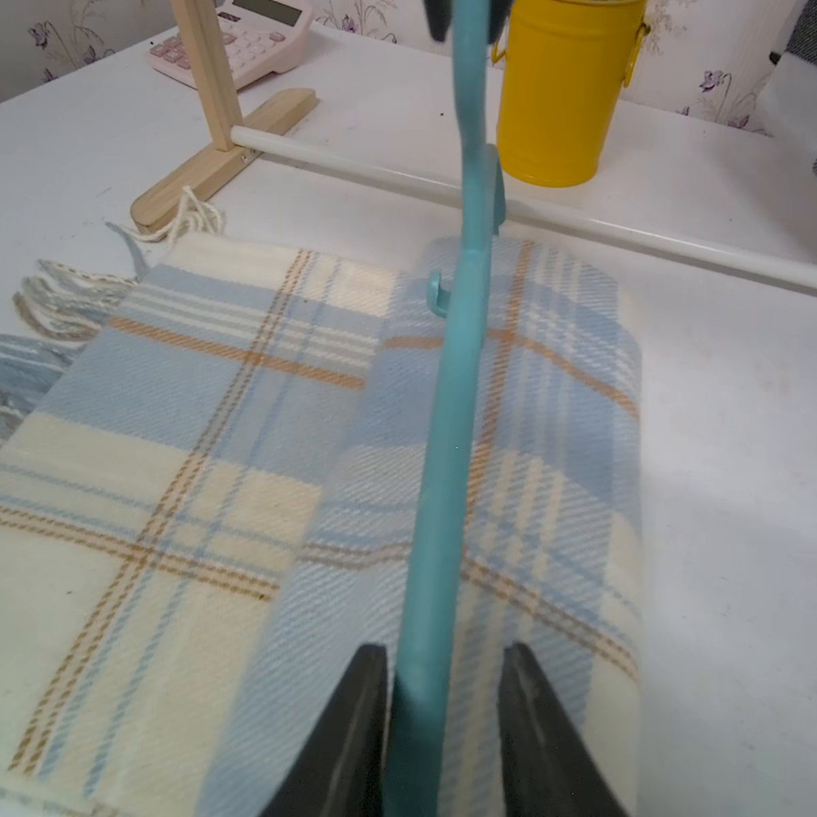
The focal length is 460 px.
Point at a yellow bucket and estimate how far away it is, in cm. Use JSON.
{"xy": [573, 41], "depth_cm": 30.3}
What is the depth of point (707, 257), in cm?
32.2
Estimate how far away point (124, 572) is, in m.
0.180
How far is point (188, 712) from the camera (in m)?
0.156
